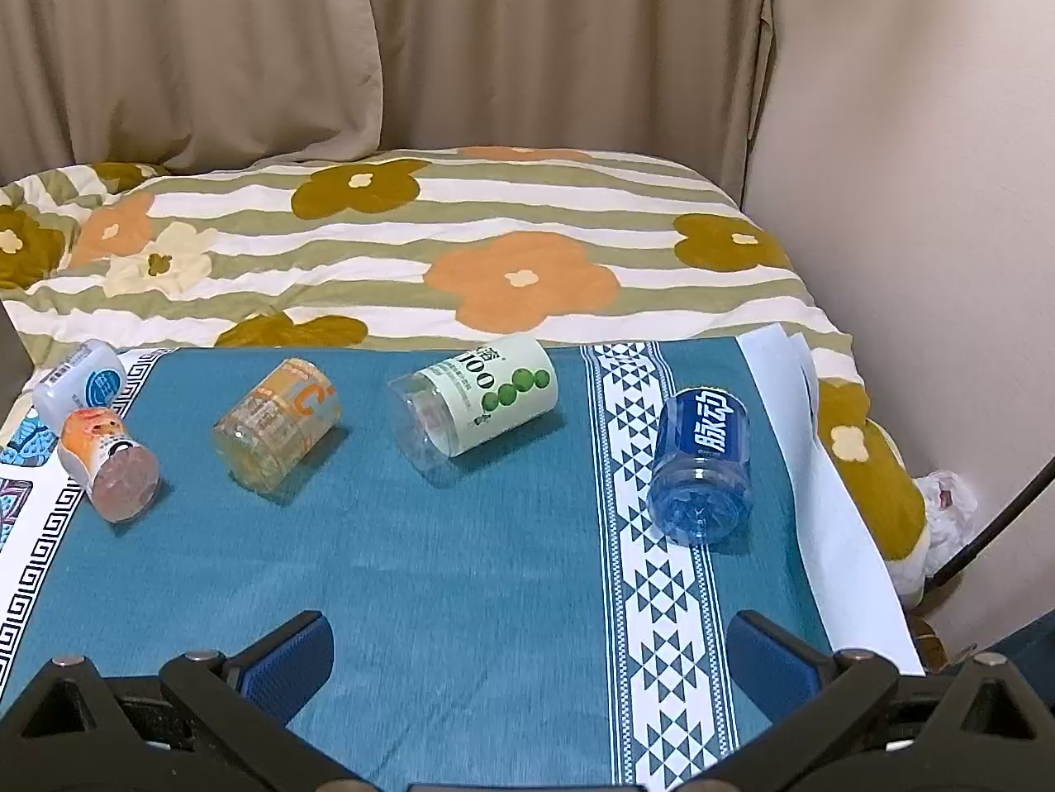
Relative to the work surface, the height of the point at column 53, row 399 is fifty-one millimetres.
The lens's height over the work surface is three hundred twenty millimetres.
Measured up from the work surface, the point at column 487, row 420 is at thirty-seven millimetres.
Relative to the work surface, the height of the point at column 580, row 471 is zero millimetres.
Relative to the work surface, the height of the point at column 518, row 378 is fifty-two millimetres.
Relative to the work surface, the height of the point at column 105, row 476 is forty-nine millimetres.
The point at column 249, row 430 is fifty-six millimetres above the work surface.
